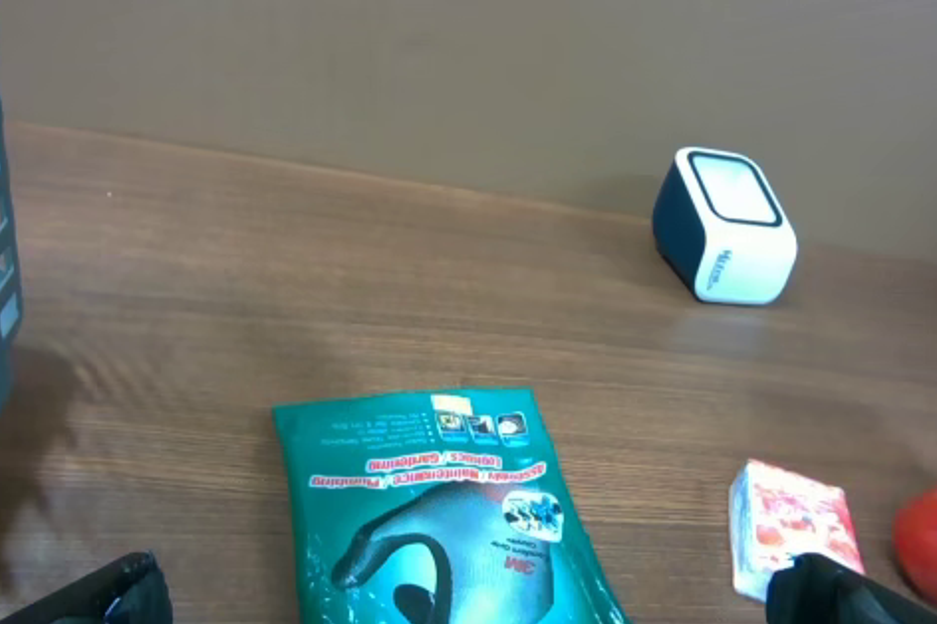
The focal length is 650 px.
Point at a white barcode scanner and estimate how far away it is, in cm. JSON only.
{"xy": [723, 229], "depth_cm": 50.6}
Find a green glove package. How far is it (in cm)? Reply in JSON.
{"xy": [463, 617], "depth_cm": 24.5}
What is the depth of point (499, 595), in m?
0.255
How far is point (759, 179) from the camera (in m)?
0.557
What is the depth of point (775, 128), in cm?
60.5
